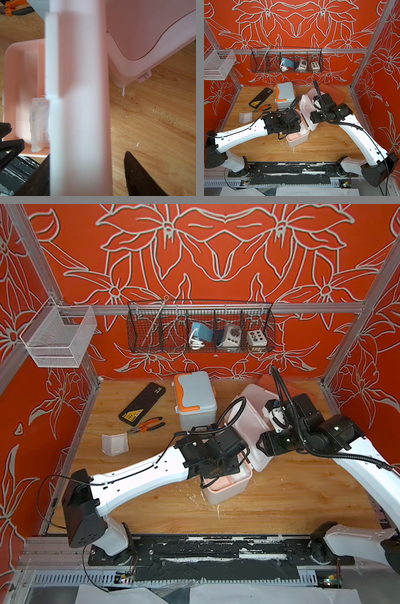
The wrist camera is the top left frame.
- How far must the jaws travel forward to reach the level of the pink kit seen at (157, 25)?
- about 5.0 inches
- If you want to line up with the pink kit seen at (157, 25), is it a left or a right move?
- right
